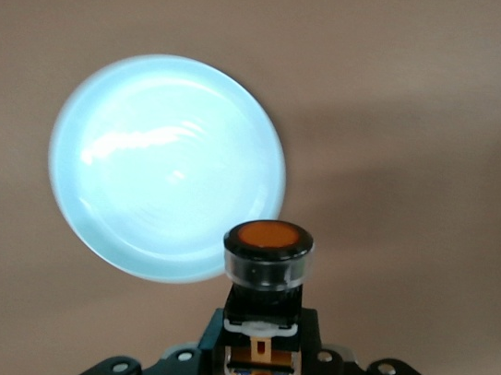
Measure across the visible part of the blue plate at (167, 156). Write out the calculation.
Actual span ≈ 18.4 cm
Opposite edges: (86, 243), (242, 87)
Span in the image = √((242 - 86)² + (243 - 87)²) = 221 px
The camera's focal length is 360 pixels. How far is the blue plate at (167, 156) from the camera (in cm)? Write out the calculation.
Distance from the camera = focal length × actual span / span in the image = 360 × 18.4 / 221 = 30.0 cm
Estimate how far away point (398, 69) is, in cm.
31.4
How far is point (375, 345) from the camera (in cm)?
36.9
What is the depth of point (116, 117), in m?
0.291
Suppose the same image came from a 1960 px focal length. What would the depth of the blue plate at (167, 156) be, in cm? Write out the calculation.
Distance from the camera = focal length × actual span / span in the image = 1960 × 18.4 / 221 = 163.2 cm
